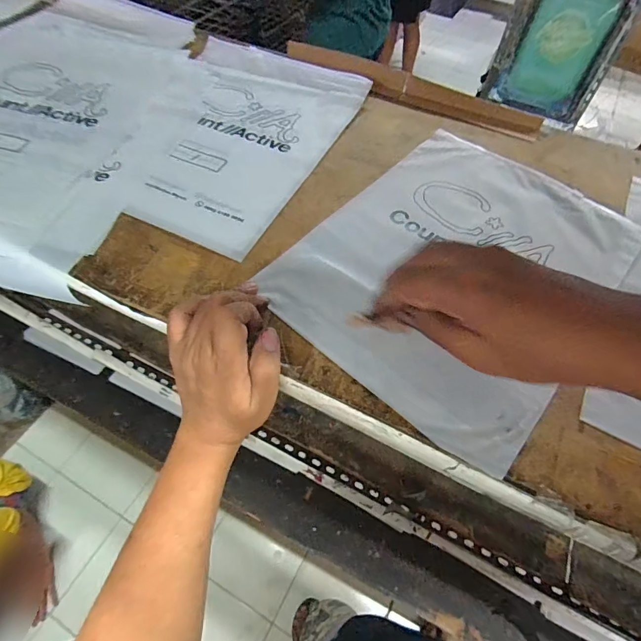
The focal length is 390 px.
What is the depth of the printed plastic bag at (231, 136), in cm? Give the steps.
Opposite edges: (292, 60), (170, 233)
Actual size ≈ 27.2 cm
Apparent size = √((292 - 170)² + (233 - 60)²) = 212 px
Distance = focal length × actual size / apparent size = 390 × 27.2 / 212 = 50.0 cm
